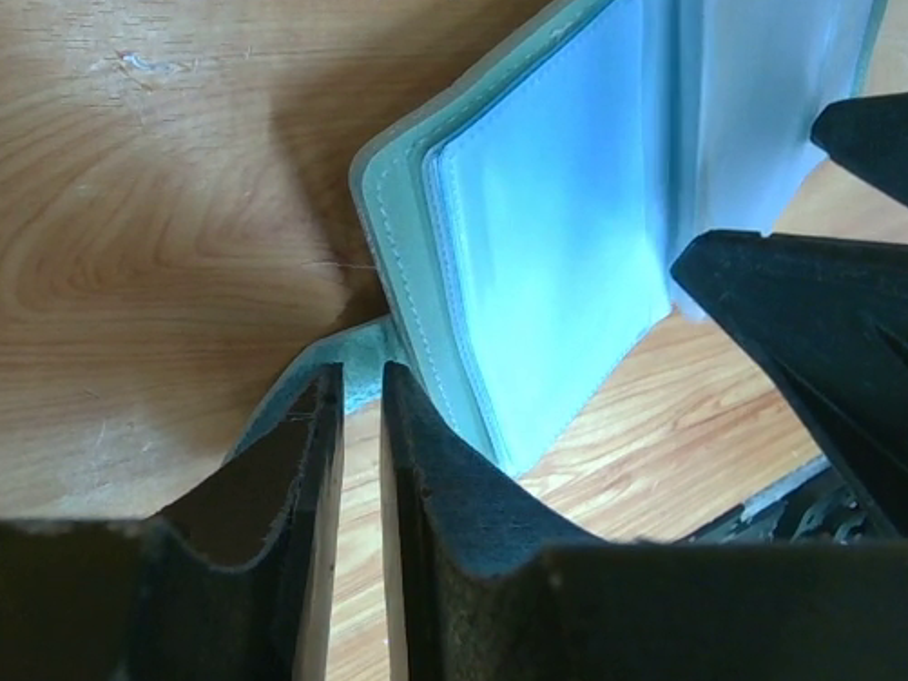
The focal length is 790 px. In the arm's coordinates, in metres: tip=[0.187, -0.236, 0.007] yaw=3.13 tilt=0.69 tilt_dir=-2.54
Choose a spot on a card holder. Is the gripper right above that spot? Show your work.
Card holder: at (609, 142)
Going straight down, the gripper lands at: (343, 363)
Offset right in the picture ~ 0.051 m
Offset up in the picture ~ 0.040 m
Picture right, in the arm's axes = (cos(yaw), sin(yaw)) = (cos(3.13), sin(3.13)) = (-1.000, 0.012)
Picture up, in the arm's axes = (-sin(yaw), cos(yaw)) = (-0.012, -1.000)
Move = offset right * picture right + offset up * picture up = 0.051 * (-1.000, 0.012) + 0.040 * (-0.012, -1.000) = (-0.051, -0.039) m
Target = tip + move = (0.187, -0.236) + (-0.051, -0.039) = (0.136, -0.275) m
Distance to move = sqrt((-0.051)**2 + (-0.039)**2) = 0.064 m
Lined up (within 0.02 m)? 0.064 >= 0.02, so no
